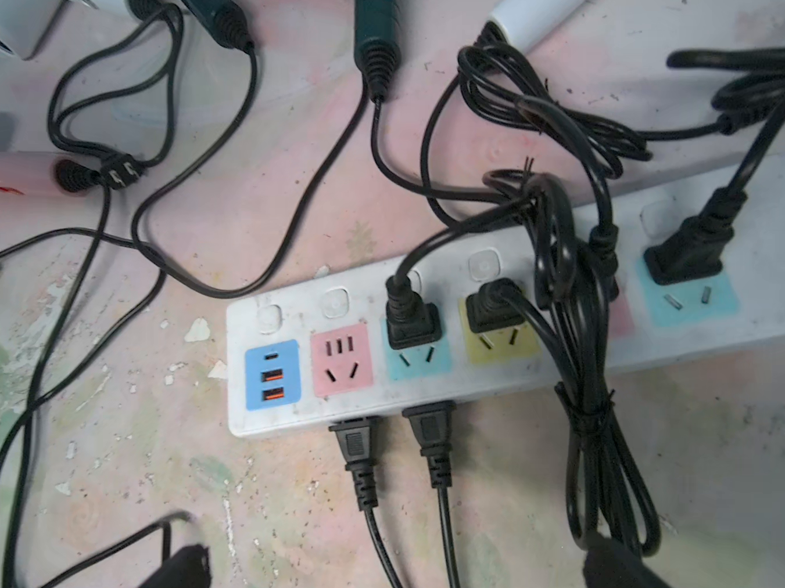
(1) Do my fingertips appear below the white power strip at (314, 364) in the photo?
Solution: Yes.
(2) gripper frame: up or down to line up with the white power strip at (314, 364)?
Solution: The gripper should go down.
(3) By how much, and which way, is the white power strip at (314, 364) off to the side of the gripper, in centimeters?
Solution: Should be 4.1 centimeters to the left.
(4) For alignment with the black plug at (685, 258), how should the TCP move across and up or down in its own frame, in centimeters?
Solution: The gripper should go 12.7 centimeters to the right and 4.0 centimeters up.
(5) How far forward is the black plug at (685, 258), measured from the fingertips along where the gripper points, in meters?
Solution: 0.102 meters more.
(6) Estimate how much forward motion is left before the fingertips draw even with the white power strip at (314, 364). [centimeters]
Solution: Something like 12.4 centimeters.
